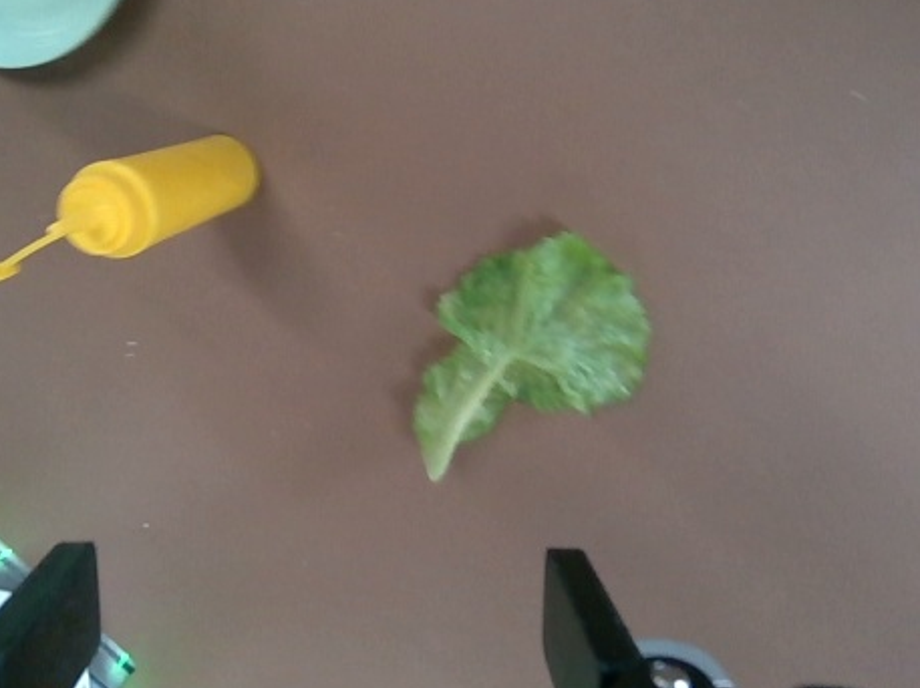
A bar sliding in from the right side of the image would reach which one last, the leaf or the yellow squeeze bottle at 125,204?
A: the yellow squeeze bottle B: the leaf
A
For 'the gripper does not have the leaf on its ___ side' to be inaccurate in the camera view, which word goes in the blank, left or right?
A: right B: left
A
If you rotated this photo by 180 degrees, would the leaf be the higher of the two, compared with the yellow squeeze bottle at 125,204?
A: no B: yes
B
